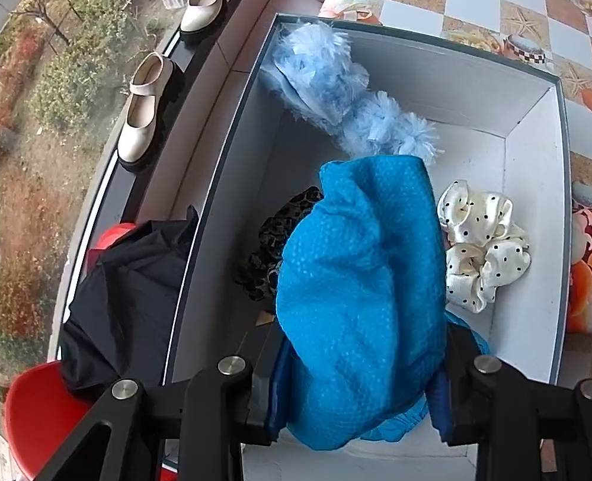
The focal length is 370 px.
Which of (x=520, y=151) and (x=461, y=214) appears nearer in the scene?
(x=461, y=214)

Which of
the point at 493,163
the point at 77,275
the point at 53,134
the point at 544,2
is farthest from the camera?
the point at 53,134

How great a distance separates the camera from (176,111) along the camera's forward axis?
30.27 inches

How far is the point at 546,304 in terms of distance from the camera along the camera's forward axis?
6.94 inches

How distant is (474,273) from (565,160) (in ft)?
0.315

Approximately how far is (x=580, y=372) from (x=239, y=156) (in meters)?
0.330

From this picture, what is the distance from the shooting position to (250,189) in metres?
0.262

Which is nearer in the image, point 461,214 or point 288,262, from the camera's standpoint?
point 288,262

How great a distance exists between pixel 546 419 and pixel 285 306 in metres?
0.065

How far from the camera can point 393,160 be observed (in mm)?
87

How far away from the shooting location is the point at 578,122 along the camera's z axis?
27.4 cm

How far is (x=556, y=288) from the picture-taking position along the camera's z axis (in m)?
0.168

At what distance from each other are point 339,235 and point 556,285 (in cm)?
16.9

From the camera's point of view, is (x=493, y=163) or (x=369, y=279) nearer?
(x=369, y=279)

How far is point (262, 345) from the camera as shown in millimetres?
91

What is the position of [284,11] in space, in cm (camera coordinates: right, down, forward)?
(-6.4, -71.6, 99.1)

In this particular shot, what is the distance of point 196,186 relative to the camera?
90.2cm

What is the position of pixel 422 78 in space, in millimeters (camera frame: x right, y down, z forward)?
(91, -119, 238)

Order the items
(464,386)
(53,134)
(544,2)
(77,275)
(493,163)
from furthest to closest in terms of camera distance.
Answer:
(53,134), (77,275), (544,2), (493,163), (464,386)

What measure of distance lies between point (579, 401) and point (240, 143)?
21.0cm

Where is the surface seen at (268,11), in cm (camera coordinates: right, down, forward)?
(-11.6, -71.8, 99.4)

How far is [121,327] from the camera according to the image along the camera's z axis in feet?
1.452

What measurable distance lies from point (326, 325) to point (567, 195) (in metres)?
0.185
